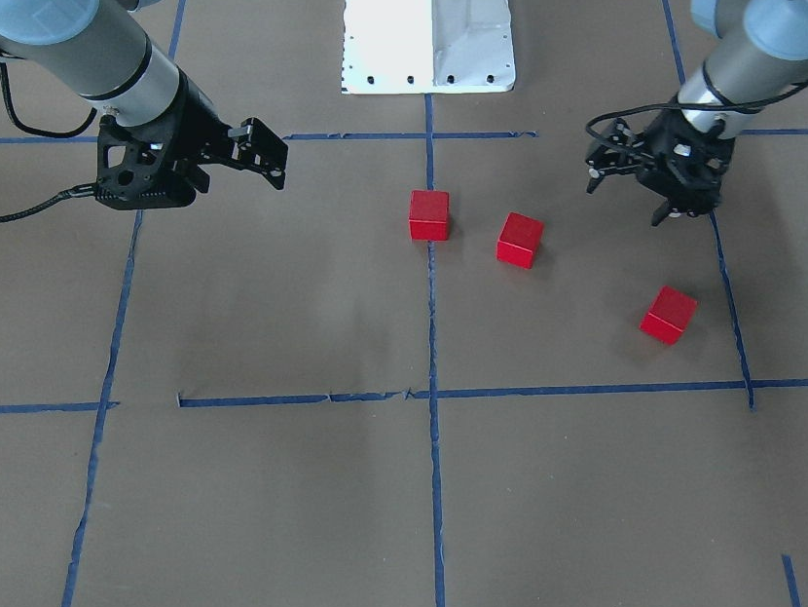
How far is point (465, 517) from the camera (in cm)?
77.5
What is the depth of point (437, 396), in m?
0.833
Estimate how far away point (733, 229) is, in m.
0.960
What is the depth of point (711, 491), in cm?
80.4
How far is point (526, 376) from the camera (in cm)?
84.7
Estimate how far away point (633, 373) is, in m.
0.856
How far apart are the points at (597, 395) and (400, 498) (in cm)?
27.2
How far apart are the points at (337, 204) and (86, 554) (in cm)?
52.1
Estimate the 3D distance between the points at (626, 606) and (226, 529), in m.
0.457
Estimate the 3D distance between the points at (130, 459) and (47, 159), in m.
0.472
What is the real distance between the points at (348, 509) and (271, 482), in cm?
9.5
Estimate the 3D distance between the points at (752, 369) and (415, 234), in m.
0.476
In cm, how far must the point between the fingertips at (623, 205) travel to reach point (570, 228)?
12.3
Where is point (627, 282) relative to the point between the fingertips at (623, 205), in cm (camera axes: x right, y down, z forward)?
2.3, 9.1, 8.4
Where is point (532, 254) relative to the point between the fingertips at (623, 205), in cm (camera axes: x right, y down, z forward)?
-10.8, 5.6, 6.1
